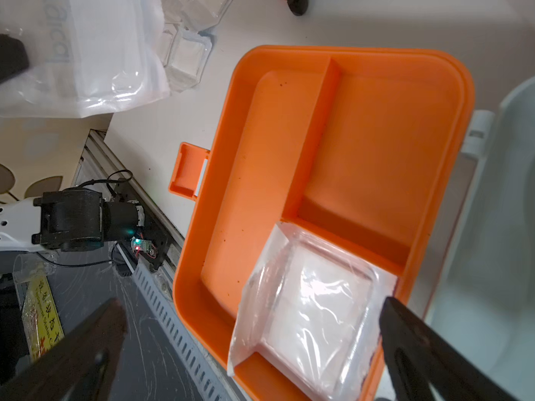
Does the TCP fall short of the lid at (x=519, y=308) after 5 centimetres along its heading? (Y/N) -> N
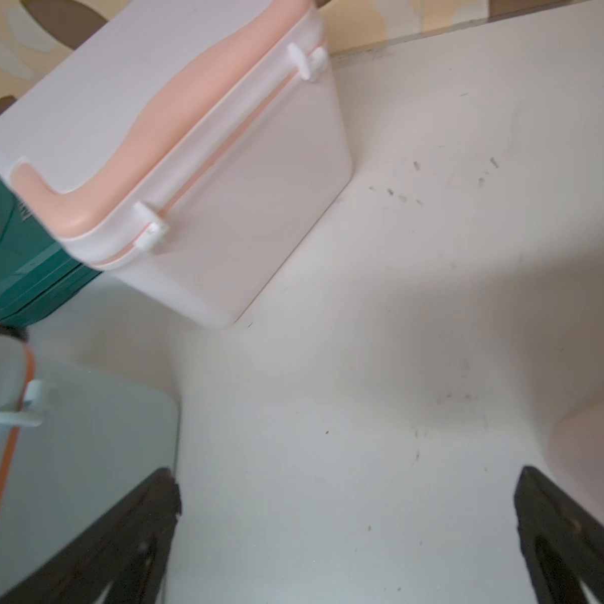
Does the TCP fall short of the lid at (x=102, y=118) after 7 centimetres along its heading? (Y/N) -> Y
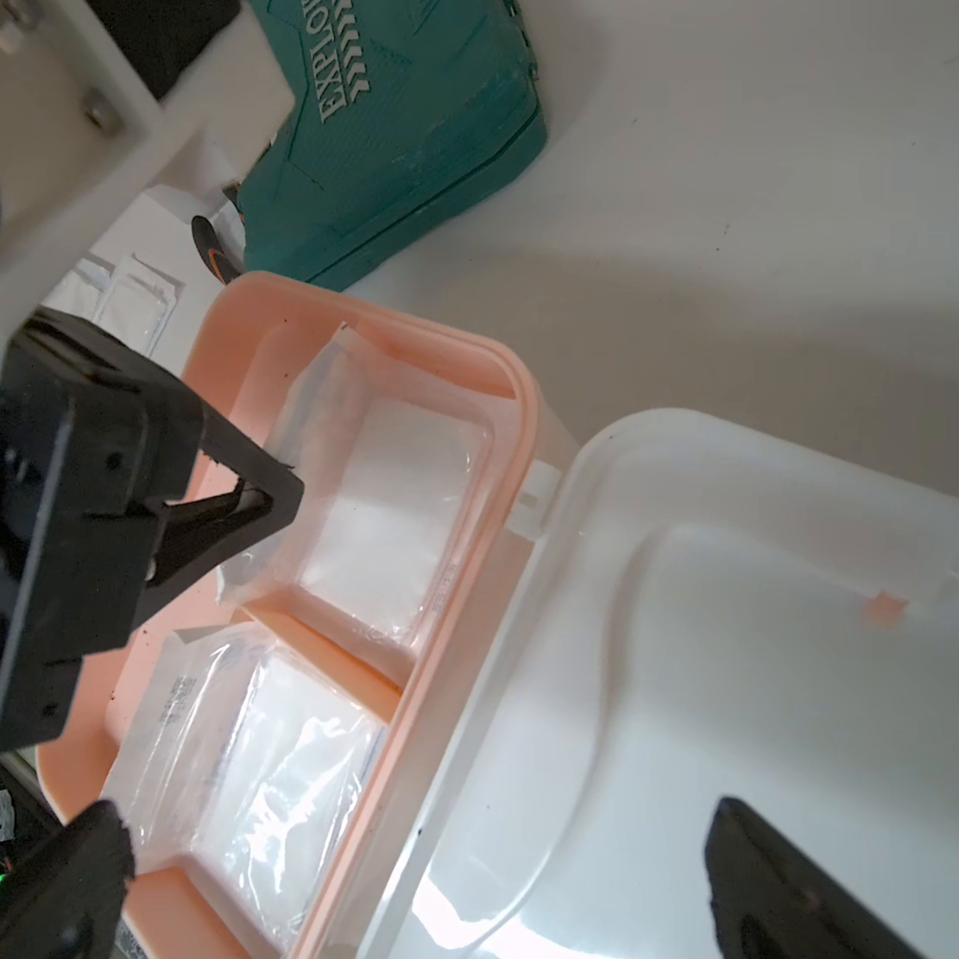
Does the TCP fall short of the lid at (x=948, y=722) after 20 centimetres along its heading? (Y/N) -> N
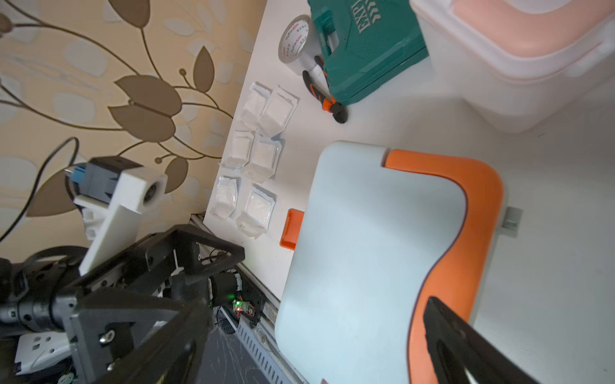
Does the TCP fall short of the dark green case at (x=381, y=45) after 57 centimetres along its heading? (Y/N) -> N
